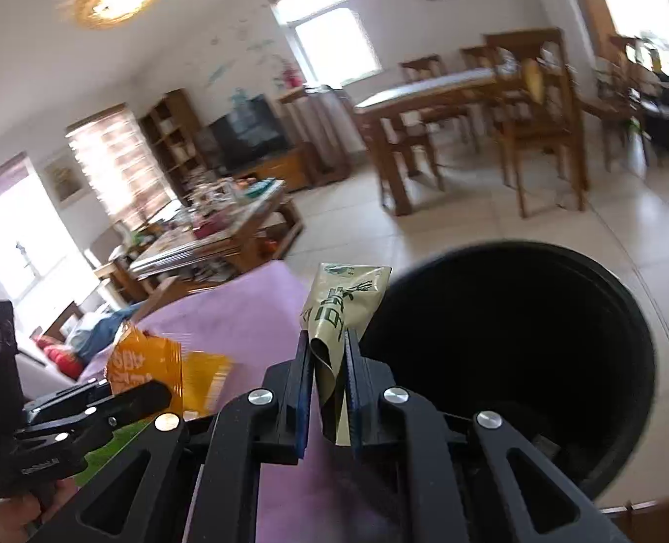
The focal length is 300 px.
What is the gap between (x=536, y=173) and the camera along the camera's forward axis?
1.673 metres

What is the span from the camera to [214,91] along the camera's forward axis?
10.490 feet

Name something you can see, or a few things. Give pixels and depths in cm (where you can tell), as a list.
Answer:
- sofa (70, 355)
- orange wrapper (143, 360): 16.2 cm
- beige-green packet (342, 315): 12.8 cm
- cluttered coffee table (217, 237): 174.8 cm
- black round trash bin (532, 345): 26.2 cm

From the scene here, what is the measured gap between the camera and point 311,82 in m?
2.866

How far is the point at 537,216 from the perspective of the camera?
1.354 meters

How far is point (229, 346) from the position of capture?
34.9 centimetres

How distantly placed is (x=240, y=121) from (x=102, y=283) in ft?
7.924

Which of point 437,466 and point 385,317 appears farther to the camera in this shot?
point 385,317

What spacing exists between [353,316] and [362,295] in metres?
0.014

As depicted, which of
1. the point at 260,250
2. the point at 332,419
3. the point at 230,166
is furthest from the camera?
the point at 230,166

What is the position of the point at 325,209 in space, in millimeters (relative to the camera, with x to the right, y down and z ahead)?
(-79, -532, 2565)

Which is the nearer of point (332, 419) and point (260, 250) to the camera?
point (332, 419)

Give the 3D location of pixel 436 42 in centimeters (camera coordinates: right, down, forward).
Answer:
(102.4, -225.5, 223.4)

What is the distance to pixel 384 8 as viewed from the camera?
7.032ft

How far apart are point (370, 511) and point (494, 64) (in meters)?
1.495

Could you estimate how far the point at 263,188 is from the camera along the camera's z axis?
6.875 ft

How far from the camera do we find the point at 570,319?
0.217 metres

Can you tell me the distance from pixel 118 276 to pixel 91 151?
191.9 cm
